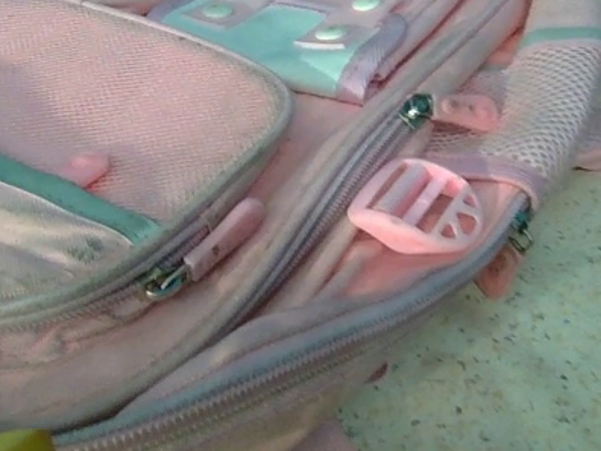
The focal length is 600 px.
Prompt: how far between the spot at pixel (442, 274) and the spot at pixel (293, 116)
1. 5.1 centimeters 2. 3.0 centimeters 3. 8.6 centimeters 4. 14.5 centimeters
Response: 3. 8.6 centimeters

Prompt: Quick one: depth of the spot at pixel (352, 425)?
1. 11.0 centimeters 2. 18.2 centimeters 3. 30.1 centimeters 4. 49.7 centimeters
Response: 2. 18.2 centimeters

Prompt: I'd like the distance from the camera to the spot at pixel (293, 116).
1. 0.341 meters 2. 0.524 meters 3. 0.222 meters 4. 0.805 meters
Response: 3. 0.222 meters

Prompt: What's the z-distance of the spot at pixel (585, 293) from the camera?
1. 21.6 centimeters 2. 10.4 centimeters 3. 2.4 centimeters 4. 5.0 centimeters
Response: 1. 21.6 centimeters

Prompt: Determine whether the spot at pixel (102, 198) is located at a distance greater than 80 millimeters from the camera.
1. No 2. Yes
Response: 2. Yes

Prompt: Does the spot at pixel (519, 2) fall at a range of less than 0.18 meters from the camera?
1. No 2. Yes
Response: 1. No

